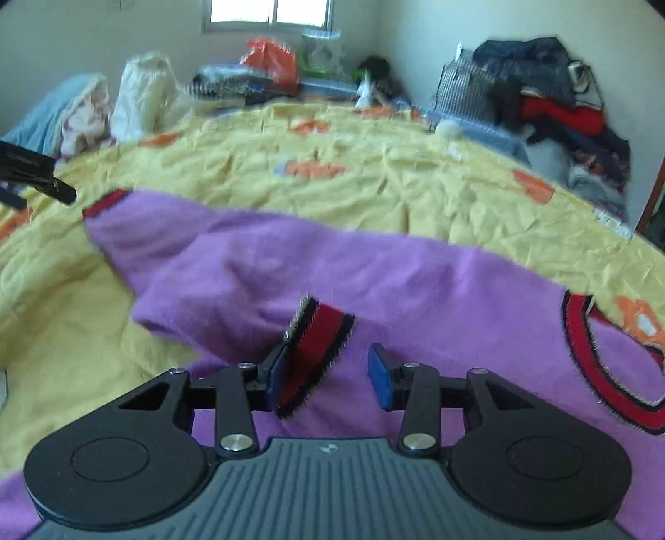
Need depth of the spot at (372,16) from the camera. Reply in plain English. The estimated depth of the spot at (372,16) from the camera is 210.8 centimetres.
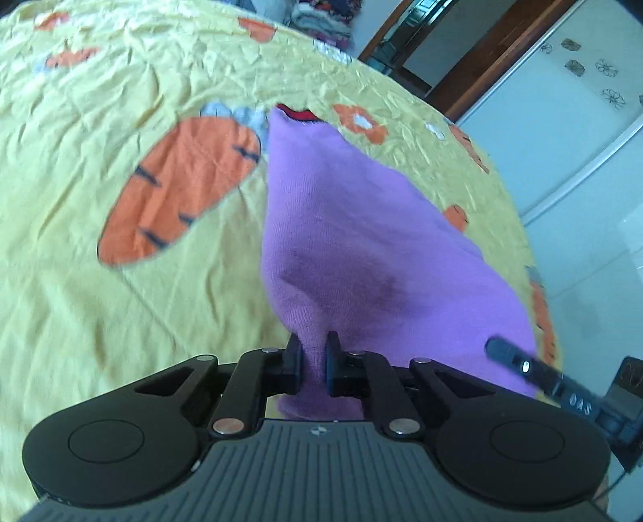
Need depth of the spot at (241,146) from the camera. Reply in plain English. The estimated depth of the spot at (241,146) from the camera is 26.4 centimetres.
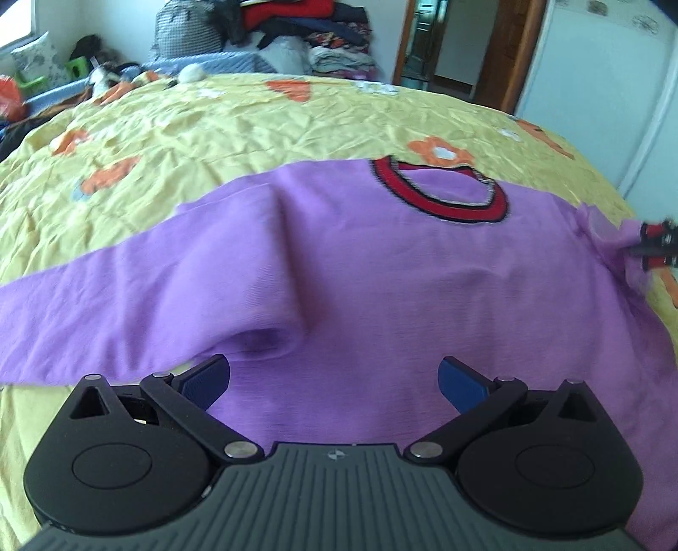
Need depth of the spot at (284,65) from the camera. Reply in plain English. The estimated depth of the spot at (284,65) from the camera is 147.0 centimetres.
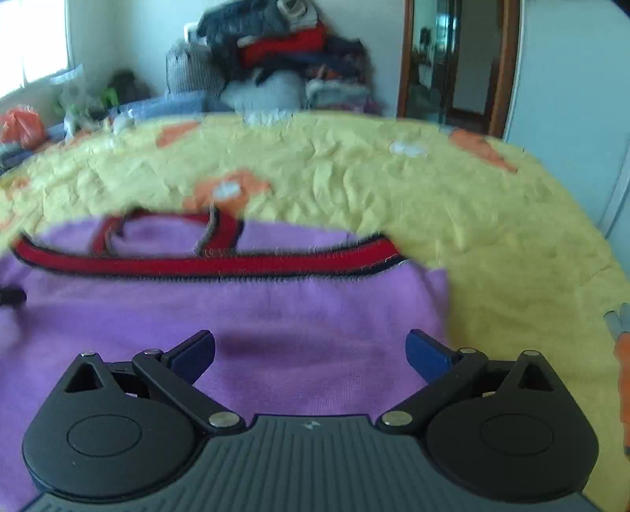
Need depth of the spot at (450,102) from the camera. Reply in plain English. The estimated depth of the spot at (450,102) from the camera is 310.5 centimetres.
